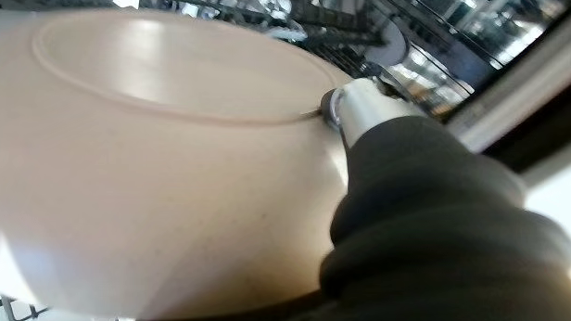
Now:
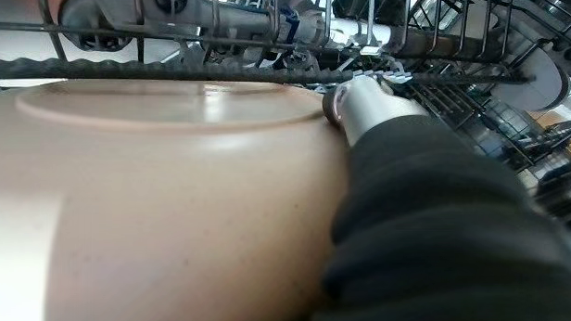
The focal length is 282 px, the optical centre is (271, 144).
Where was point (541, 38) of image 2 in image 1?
[392, 14]
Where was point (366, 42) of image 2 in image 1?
[275, 8]
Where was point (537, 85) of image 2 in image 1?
[390, 48]
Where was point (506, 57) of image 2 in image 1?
[372, 28]
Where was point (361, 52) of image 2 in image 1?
[272, 16]
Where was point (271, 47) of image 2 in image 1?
[205, 5]
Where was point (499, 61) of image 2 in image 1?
[367, 31]
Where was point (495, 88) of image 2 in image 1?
[367, 52]
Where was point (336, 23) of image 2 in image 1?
out of view
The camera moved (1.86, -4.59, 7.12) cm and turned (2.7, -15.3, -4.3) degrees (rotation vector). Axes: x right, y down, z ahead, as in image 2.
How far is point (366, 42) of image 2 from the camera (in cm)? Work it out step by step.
Match in image 1: (275, 8)
Lens distortion: small
Without the rotation = (275, 8) rotated by (-2.7, 15.3, 4.3) degrees = (362, 22)
Parallax in y = 22 - 42 = -20 px
Pixels from centre = 22 - 144 = -122 px
Depth = (focal length × move down - pixels from centre × move ahead) / parallax = (282 × (-4.59) - (-122) × 7.12) / (-20) = (-1294.38 - (-868.64)) / (-20) = -425.74 / (-20) = 21.3 cm
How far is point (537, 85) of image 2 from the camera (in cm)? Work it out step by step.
Match in image 1: (390, 48)
Lens distortion: small
Without the rotation = (390, 48) rotated by (-2.7, 15.3, 4.3) degrees = (498, 61)
Parallax in x = 498 - 537 = -39 px
Pixels from centre = 498 - 271 = 227 px
Depth = (focal length × move right - pixels from centre × move ahead) / parallax = (282 × 1.86 - 227 × 7.12) / (-39) = (524.52 - 1616.24) / (-39) = -1091.72 / (-39) = 28.0 cm
